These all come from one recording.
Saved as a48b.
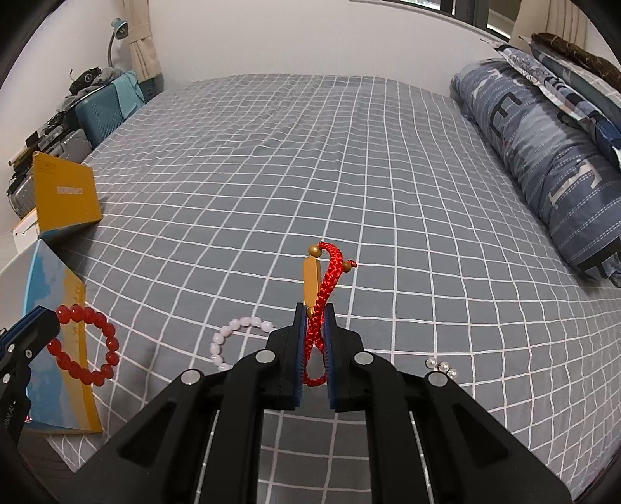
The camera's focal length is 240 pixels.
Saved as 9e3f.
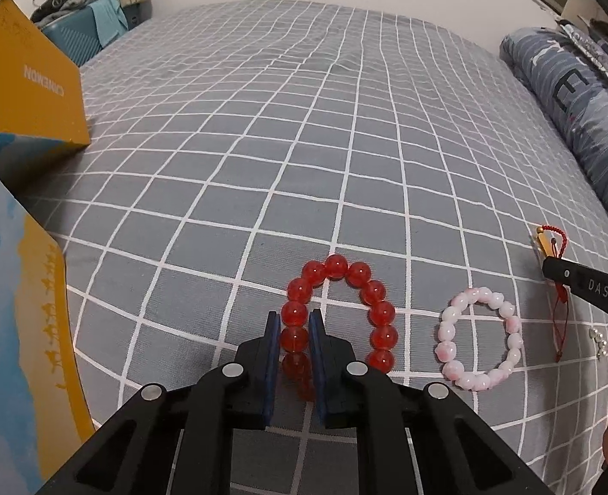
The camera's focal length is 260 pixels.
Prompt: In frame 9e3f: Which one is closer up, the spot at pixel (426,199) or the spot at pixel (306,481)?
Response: the spot at pixel (306,481)

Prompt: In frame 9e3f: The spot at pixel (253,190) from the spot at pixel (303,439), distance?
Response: 16.1 cm

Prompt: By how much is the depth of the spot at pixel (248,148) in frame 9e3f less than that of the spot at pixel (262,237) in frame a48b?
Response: 10.3 cm

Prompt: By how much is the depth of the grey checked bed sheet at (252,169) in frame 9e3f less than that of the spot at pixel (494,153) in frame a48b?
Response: 35.7 cm

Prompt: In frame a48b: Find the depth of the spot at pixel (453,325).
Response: 23.5 cm

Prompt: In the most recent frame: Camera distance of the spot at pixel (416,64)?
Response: 45.0 cm

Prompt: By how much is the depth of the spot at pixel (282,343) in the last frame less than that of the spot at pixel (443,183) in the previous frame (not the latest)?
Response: 31.7 cm

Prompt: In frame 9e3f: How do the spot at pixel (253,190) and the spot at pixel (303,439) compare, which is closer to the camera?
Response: the spot at pixel (303,439)

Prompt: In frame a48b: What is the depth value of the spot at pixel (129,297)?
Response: 24.0 cm

